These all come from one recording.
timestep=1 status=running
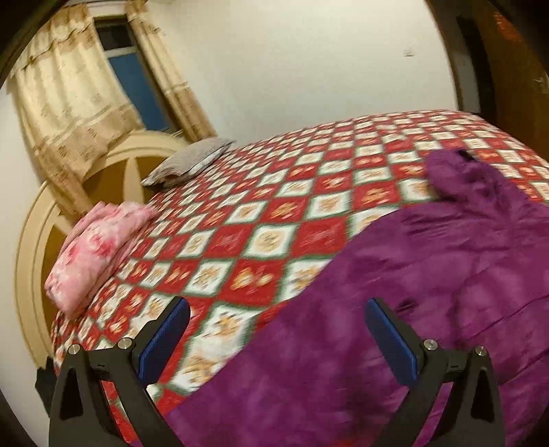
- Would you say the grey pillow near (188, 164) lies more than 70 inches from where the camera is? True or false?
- false
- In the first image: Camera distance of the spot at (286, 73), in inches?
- approximately 59.9 inches
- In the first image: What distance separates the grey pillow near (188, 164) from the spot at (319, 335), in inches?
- approximately 45.6 inches
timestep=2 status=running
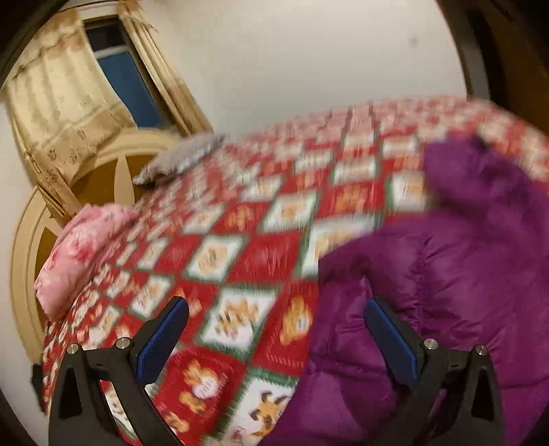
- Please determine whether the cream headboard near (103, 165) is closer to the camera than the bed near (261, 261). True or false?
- false
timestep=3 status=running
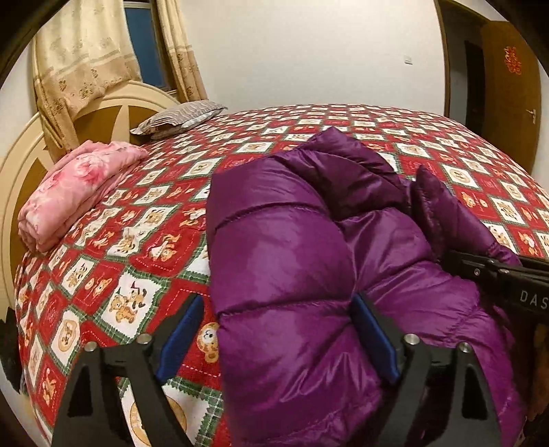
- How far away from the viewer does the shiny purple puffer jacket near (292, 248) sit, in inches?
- approximately 4.2 inches
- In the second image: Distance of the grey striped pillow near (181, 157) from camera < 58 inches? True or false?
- true
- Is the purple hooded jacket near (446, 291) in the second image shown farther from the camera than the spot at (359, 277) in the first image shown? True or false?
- false
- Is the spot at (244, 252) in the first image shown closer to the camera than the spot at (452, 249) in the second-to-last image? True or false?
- false
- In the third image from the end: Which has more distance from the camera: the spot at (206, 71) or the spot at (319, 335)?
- the spot at (206, 71)
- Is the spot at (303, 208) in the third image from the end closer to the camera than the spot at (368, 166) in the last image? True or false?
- false
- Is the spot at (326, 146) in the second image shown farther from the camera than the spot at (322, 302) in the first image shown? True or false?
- true
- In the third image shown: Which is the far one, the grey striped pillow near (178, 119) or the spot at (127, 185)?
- the grey striped pillow near (178, 119)
